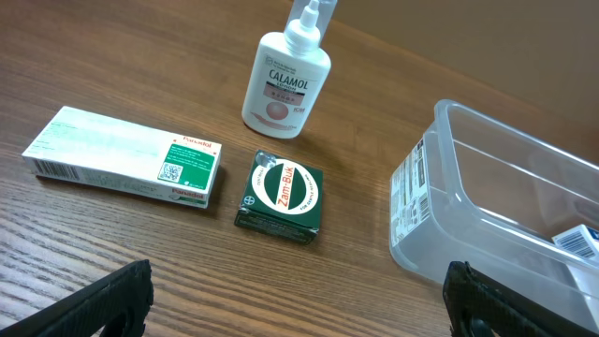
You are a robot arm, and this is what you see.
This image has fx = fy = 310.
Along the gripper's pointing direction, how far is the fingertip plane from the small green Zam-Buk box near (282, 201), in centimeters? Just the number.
12.7
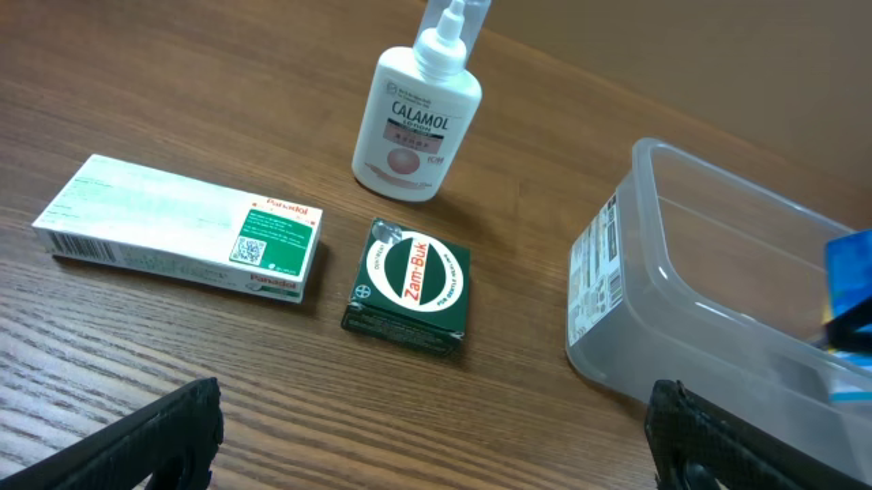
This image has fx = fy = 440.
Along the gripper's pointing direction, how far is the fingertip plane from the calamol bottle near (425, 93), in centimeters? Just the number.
18.5
